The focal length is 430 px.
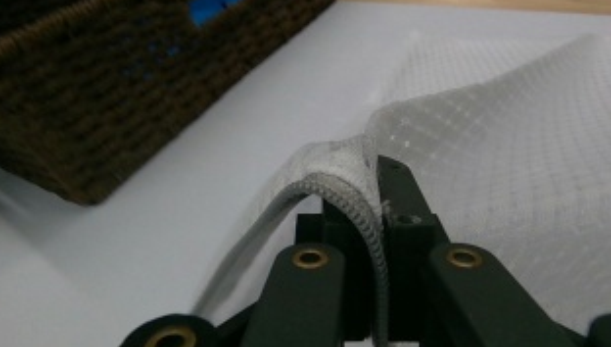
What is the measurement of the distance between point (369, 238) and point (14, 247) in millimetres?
318

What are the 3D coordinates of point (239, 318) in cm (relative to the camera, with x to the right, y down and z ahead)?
(-1.1, 2.4, 7.0)

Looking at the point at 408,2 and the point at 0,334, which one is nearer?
the point at 0,334

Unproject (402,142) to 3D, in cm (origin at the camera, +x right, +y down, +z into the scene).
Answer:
(5.8, -1.8, 24.8)

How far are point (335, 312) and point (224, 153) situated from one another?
10.73 inches

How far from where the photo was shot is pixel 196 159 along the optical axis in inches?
12.87

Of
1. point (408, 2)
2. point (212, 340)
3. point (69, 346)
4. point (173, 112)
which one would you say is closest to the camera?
point (212, 340)

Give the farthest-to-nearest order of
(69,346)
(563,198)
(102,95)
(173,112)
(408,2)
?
(408,2)
(173,112)
(102,95)
(69,346)
(563,198)

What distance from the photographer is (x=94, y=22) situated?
0.280 meters

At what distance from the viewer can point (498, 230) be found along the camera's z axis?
199 mm

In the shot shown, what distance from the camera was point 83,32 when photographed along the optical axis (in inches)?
10.90

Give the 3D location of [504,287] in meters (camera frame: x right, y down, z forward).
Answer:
(0.031, 0.017, 0.063)

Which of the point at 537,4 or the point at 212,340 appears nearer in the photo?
the point at 212,340

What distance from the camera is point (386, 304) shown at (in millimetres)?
81

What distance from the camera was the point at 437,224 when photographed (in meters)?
0.082

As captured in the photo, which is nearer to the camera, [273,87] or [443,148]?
[443,148]

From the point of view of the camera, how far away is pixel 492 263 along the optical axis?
6.9 cm

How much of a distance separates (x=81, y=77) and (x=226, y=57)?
0.122 meters

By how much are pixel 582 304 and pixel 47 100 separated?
311 millimetres

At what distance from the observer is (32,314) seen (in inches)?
10.19

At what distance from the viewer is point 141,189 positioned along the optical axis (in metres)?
0.319

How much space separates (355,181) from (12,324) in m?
0.262

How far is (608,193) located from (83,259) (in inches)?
11.99
